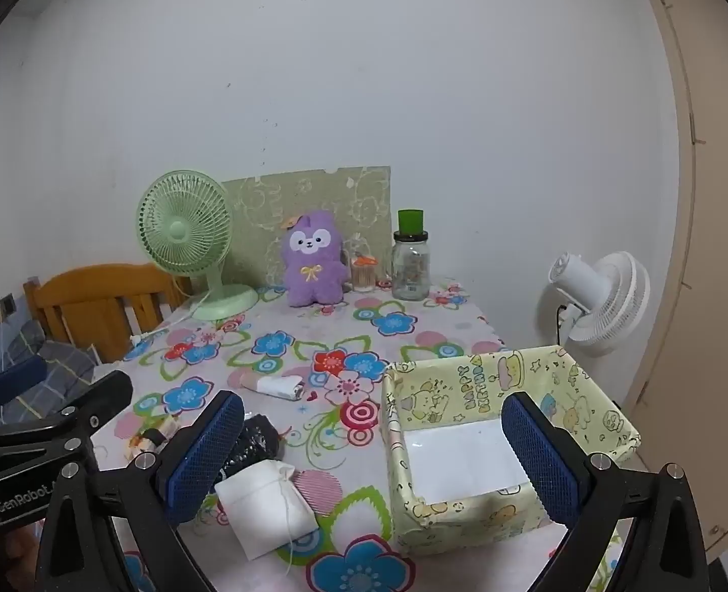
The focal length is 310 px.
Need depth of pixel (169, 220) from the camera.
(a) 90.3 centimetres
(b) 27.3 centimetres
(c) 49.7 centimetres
c

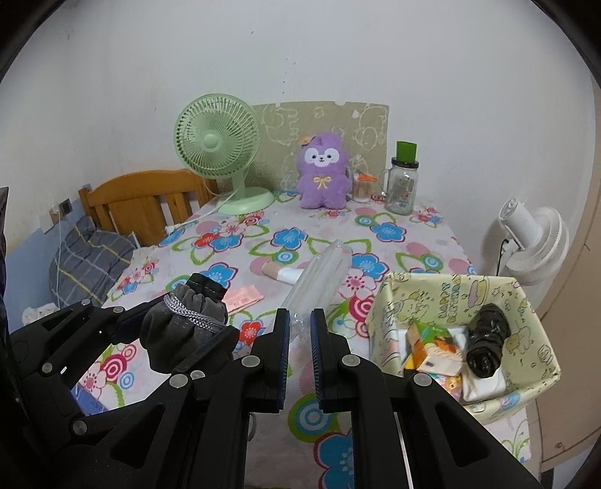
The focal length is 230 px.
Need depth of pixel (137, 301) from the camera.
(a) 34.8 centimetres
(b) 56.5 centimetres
a

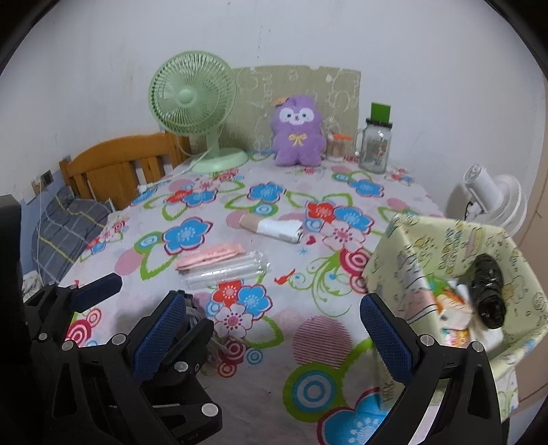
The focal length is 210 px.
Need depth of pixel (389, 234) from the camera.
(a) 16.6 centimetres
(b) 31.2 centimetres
a

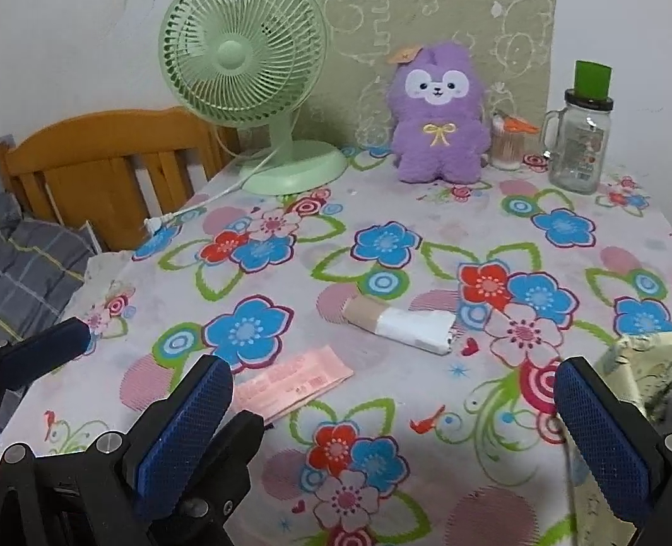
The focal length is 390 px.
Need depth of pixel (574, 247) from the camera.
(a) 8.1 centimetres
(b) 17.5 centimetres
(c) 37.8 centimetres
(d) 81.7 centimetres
c

